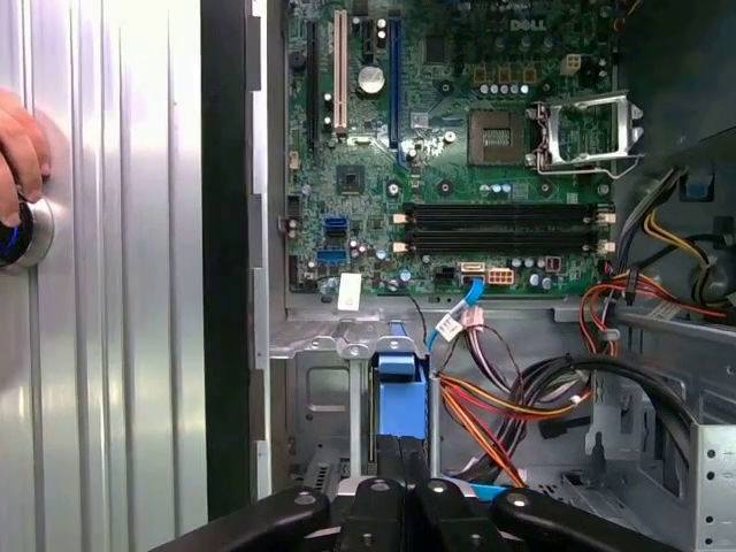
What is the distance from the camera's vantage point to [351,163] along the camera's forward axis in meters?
0.342

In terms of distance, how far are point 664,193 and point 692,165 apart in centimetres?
2.5

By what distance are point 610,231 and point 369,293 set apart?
0.183 meters

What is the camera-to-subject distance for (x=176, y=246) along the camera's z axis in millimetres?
367

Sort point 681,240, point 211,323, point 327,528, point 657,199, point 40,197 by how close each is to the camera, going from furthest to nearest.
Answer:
1. point 40,197
2. point 657,199
3. point 681,240
4. point 211,323
5. point 327,528

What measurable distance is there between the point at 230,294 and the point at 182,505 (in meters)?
0.274

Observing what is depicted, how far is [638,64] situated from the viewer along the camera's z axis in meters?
0.316

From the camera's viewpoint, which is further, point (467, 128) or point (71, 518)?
point (71, 518)

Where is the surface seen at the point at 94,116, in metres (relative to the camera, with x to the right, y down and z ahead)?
(-0.221, -0.134, 0.364)

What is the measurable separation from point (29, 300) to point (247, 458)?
0.293 metres

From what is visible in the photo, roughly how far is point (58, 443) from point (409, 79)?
408 mm

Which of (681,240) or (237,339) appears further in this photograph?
(681,240)

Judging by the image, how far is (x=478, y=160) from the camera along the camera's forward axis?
33.9 cm

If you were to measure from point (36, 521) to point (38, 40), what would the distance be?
39.4 centimetres

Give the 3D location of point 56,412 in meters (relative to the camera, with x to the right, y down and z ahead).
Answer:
(-0.258, 0.108, 0.373)

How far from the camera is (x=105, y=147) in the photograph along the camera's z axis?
365 mm

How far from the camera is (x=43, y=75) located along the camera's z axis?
363 mm

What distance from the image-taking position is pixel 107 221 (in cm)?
36.7

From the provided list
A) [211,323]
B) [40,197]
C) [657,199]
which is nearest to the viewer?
[211,323]

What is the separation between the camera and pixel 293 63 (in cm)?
33.6

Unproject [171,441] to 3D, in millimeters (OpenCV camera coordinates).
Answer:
(-162, 131, 373)

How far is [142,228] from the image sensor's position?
367mm
